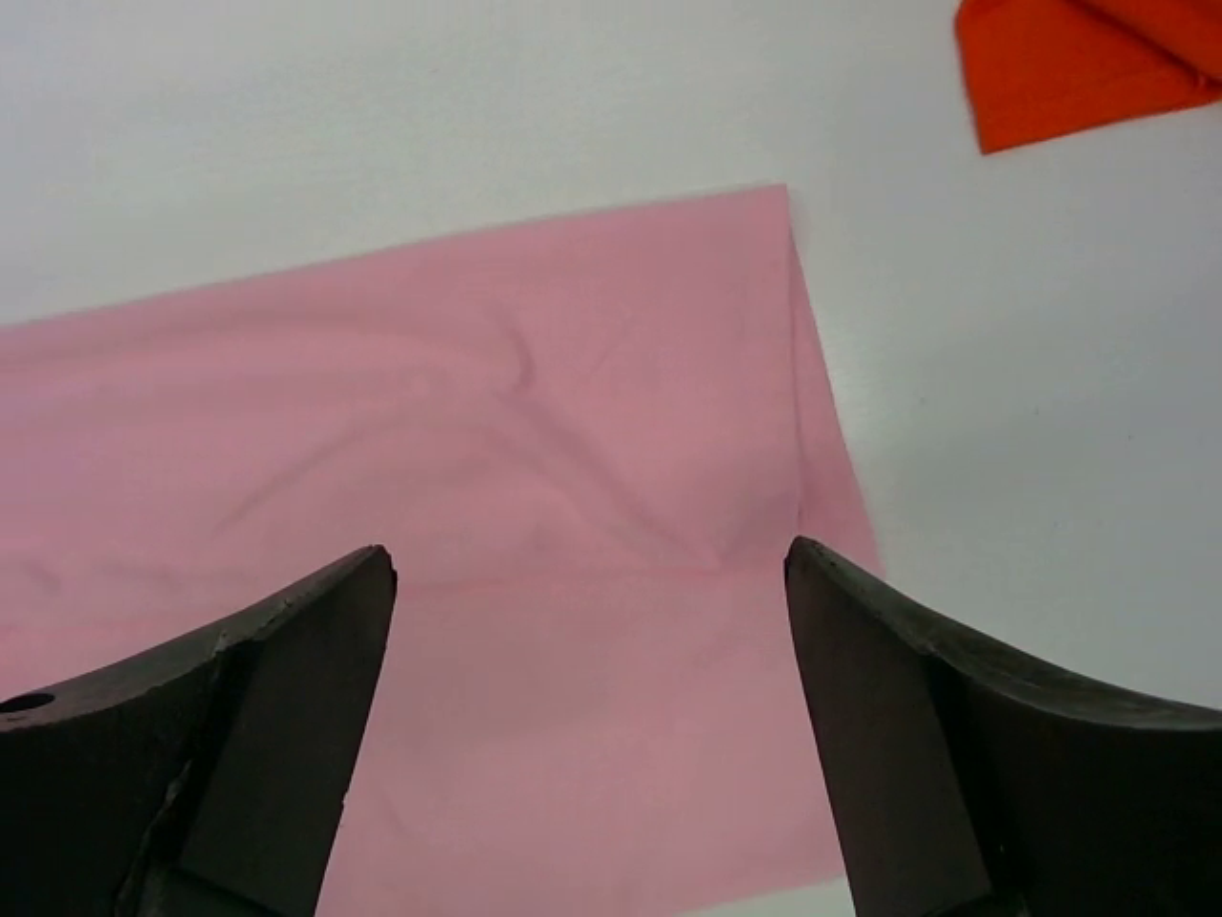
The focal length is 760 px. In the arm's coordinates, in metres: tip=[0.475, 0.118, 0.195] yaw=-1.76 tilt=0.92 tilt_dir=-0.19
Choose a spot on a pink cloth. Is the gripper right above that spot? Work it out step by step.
Pink cloth: at (575, 415)
Going straight down, the gripper lands at: (605, 528)
Error right in the picture ≈ -0.011 m
Error up in the picture ≈ 0.047 m
Picture right, in the arm's axes = (cos(yaw), sin(yaw)) = (cos(-1.76), sin(-1.76)) = (-0.188, -0.982)
Picture up, in the arm's axes = (-sin(yaw), cos(yaw)) = (0.982, -0.188)
Move = error right × picture right + error up × picture up = -0.011 × (-0.188, -0.982) + 0.047 × (0.982, -0.188) = (0.048, 0.002) m
New position = tip + move = (0.475, 0.118) + (0.048, 0.002) = (0.523, 0.120) m
Length of the move = √(0.048² + 0.002²) = 0.048 m
Lined up (within 0.02 m)? 0.048 ≥ 0.02, so no
